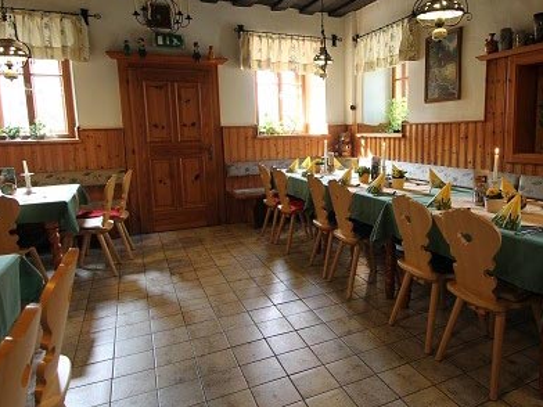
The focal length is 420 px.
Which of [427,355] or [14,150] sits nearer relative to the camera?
[427,355]

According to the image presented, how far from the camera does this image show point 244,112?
6.08 meters

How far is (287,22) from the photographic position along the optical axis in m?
6.09

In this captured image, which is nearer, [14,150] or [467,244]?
[467,244]

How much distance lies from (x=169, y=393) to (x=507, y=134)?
3694 mm

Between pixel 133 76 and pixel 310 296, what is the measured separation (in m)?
3.77

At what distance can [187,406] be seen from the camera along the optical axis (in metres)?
2.15

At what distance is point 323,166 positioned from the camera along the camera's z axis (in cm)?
510

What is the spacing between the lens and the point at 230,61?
19.4 ft

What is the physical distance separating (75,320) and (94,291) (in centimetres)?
57

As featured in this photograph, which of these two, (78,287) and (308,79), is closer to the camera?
(78,287)

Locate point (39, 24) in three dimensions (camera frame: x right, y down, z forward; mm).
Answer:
(-2605, -2045, 5038)

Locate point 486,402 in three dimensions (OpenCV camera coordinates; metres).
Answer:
(1.05, 0.97, 1.96)

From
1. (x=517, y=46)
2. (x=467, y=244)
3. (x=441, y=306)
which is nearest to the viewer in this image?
(x=467, y=244)

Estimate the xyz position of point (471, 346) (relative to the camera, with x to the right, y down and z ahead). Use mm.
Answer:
(1222, 874, 2453)

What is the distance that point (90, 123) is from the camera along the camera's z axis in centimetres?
546

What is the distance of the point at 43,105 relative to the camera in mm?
5406

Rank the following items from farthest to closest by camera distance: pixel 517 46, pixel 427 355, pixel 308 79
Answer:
pixel 308 79, pixel 517 46, pixel 427 355

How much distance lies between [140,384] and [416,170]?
4023 millimetres

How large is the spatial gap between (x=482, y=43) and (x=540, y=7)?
65 cm

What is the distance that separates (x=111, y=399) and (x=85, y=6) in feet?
15.5

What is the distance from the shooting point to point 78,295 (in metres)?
3.70

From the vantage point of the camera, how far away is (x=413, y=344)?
8.30ft
